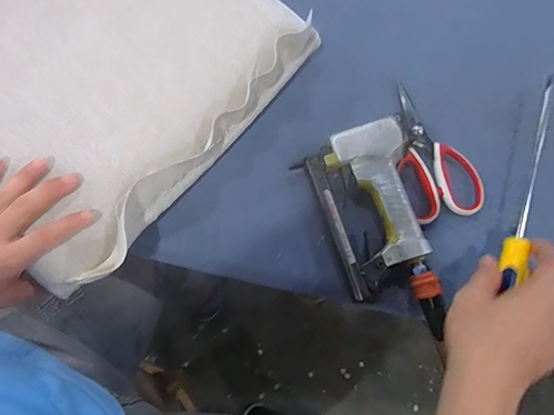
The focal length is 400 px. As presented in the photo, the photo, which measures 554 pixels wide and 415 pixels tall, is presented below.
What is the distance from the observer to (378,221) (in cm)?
49.0

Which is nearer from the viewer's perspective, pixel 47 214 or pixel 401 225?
pixel 47 214

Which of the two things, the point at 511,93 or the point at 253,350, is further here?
the point at 253,350

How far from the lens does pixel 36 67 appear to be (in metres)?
0.447

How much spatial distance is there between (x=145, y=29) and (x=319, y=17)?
0.244 meters

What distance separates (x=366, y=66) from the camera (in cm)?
56.7

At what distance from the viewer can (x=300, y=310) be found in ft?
3.719

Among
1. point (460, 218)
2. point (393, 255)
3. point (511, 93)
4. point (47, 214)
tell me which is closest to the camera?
point (47, 214)

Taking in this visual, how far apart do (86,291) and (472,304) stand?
0.452 metres

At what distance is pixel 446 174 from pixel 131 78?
0.392 meters

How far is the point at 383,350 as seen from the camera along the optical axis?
1.118m

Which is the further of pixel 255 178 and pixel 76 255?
pixel 255 178

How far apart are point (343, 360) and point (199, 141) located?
869 mm

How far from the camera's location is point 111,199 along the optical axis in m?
0.419

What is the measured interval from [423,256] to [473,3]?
38.4cm

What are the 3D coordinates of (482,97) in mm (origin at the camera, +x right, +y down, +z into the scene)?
(261, -140, 562)

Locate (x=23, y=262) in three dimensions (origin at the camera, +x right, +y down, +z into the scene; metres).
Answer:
(-0.252, 0.055, 0.375)

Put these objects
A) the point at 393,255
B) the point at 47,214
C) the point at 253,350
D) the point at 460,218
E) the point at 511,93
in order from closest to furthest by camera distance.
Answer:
1. the point at 47,214
2. the point at 393,255
3. the point at 460,218
4. the point at 511,93
5. the point at 253,350

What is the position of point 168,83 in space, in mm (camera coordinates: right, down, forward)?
(-127, -142, 464)

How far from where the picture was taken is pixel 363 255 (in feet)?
1.554

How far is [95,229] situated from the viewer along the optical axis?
41.2 cm

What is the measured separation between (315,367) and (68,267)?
86.3 cm

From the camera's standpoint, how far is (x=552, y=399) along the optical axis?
121.6 cm
